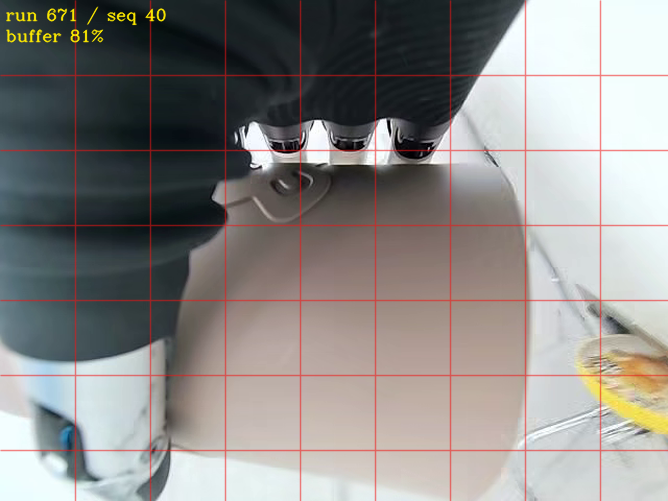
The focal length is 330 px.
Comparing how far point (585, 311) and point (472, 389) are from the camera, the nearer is point (472, 389).
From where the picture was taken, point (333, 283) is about 82 mm away.
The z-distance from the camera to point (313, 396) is 77 mm.
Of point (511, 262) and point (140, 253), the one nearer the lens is point (140, 253).
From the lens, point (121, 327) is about 61 mm away.
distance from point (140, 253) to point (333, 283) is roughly 43 mm
